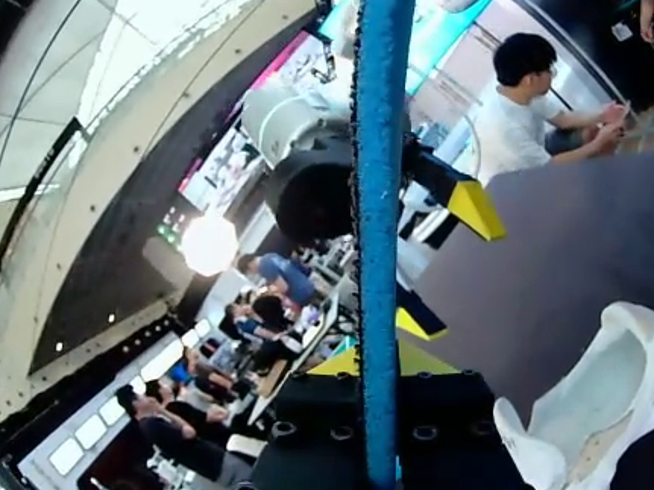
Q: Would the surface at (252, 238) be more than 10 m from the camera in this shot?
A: no
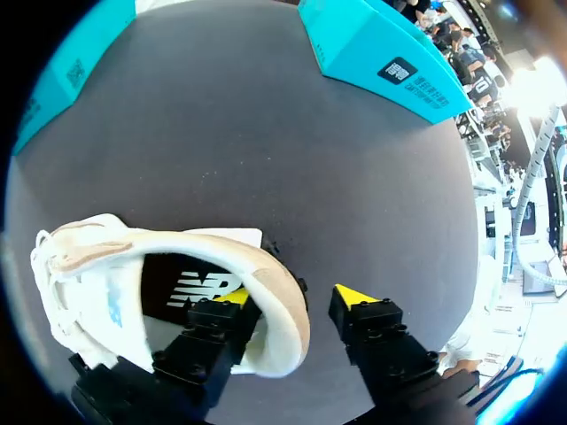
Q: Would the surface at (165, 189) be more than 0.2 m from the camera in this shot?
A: no
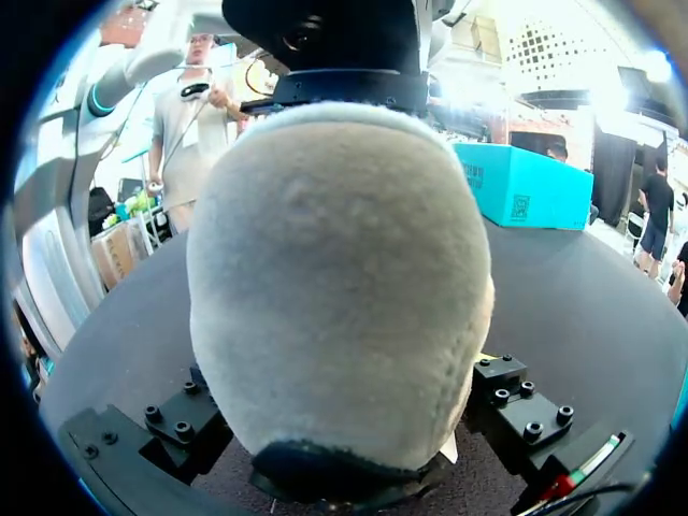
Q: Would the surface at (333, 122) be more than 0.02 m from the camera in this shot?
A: yes
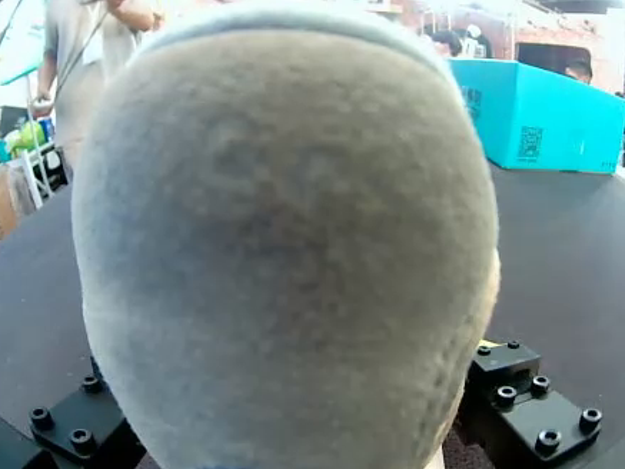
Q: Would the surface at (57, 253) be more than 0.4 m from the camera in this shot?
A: no
